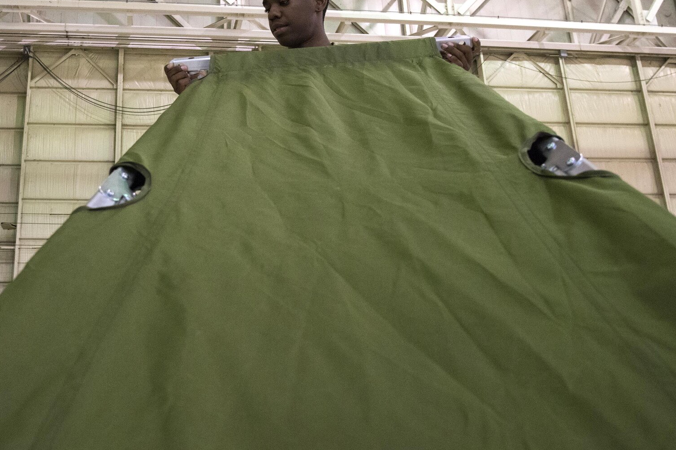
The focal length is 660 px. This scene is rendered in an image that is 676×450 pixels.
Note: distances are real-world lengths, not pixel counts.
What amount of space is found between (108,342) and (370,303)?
32 centimetres

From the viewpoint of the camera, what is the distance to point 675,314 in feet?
2.52

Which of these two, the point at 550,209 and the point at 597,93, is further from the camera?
the point at 597,93

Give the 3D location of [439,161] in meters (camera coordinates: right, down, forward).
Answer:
(0.17, -0.10, 1.06)

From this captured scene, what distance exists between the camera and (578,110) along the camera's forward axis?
774cm

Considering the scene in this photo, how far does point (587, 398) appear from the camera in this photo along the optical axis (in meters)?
0.72

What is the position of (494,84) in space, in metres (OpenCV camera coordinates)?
(1.86, -1.66, 7.65)

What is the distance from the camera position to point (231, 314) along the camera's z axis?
0.84 metres

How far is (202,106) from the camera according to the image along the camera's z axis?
1.23m

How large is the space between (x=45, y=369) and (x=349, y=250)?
0.40 metres

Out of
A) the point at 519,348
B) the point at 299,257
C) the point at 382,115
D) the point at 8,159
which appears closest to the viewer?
the point at 519,348

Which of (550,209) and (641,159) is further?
(641,159)

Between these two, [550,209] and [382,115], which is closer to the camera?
[550,209]

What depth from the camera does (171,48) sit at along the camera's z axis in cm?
720

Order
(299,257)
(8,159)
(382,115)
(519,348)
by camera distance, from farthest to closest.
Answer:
(8,159) > (382,115) > (299,257) > (519,348)

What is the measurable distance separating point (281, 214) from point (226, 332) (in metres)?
0.23

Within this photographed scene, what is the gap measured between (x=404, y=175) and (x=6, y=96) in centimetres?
719

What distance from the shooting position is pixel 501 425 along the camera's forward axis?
0.70 meters

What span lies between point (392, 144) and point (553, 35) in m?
7.93

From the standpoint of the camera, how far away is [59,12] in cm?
733

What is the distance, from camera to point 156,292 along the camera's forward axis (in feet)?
2.87

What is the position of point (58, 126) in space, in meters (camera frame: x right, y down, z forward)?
(-2.93, -1.04, 7.03)

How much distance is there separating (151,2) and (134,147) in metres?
6.31
